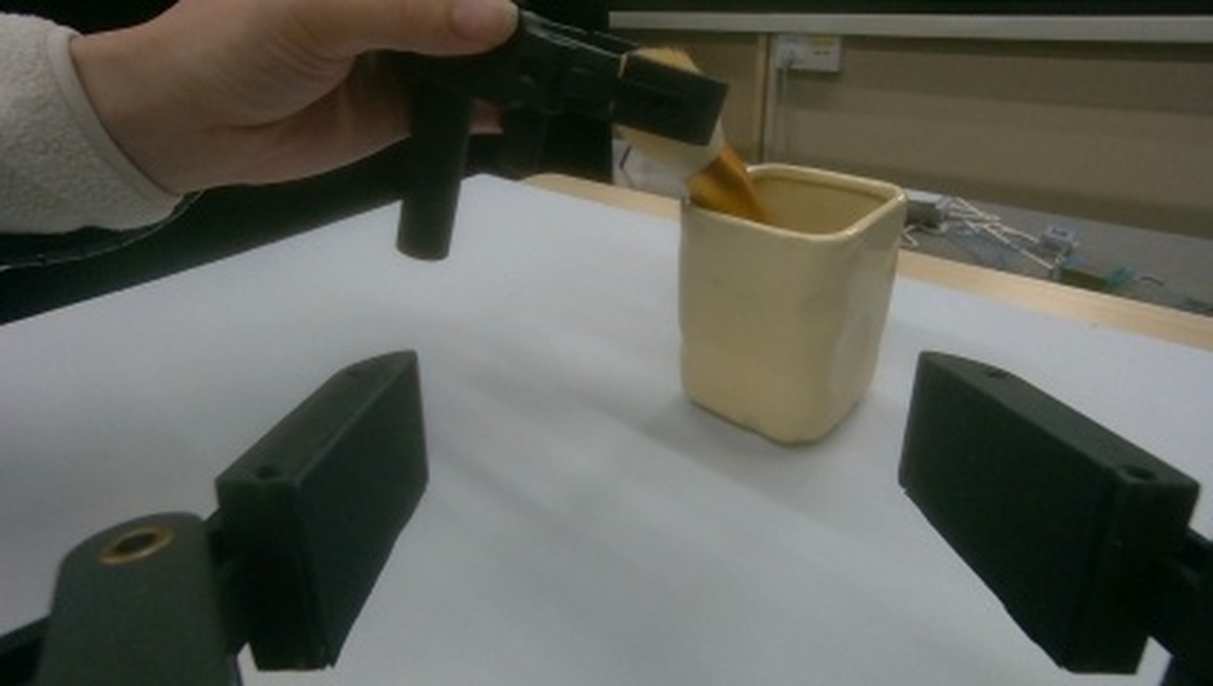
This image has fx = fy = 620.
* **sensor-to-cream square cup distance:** 25.0 cm.
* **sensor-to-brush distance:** 26.5 cm.
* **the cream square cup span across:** 9.9 cm.
